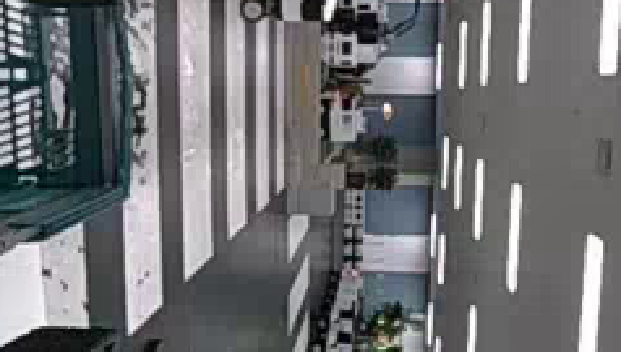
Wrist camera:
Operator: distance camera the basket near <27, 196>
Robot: Around 428 millimetres
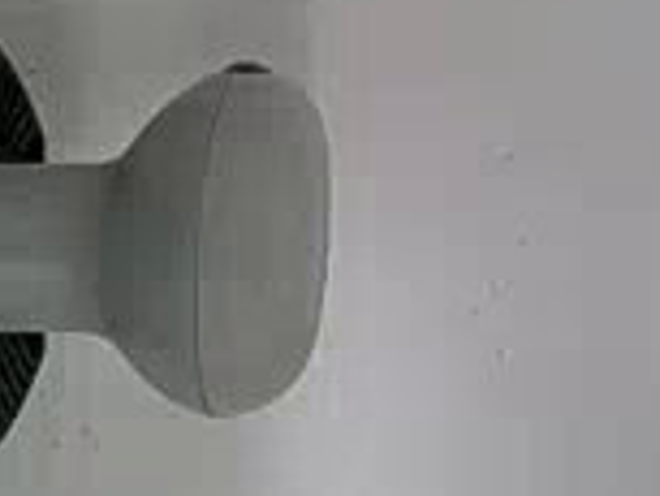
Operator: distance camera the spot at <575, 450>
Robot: Around 401 millimetres
